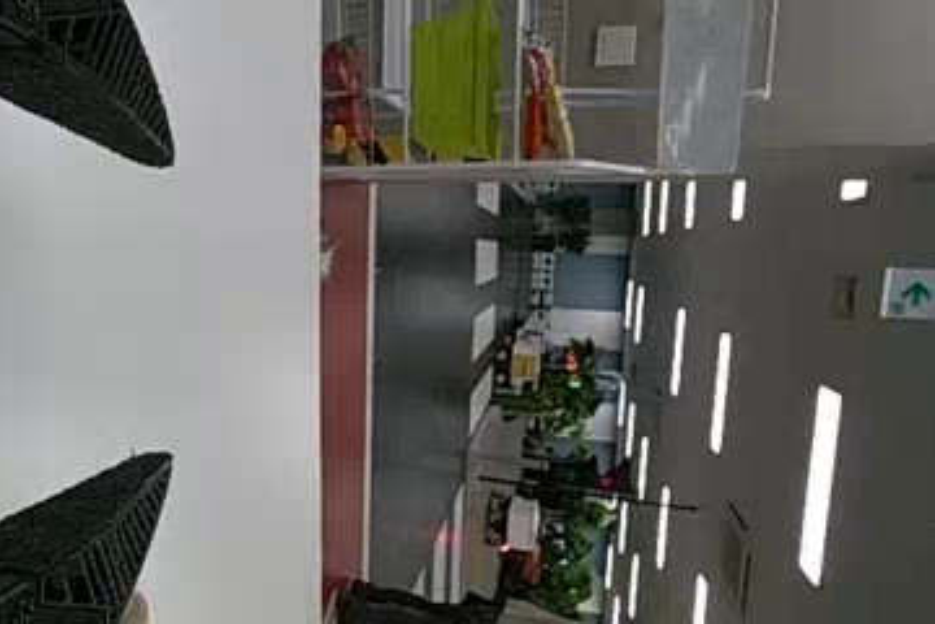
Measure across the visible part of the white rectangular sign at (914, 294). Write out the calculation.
Real size ≈ 21.2 cm
Endpoints: (914, 269), (914, 318)
Apparent size = 318 - 269 = 49 px
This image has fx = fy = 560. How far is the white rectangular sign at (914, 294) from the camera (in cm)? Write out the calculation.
Distance = focal length × real size / apparent size = 560 × 21.2 / 49 = 242.3 cm
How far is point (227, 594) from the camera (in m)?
0.454
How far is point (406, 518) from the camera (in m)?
4.137
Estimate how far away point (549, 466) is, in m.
7.800
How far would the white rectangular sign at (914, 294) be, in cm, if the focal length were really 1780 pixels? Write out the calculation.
Distance = focal length × real size / apparent size = 1780 × 21.2 / 49 = 770.1 cm
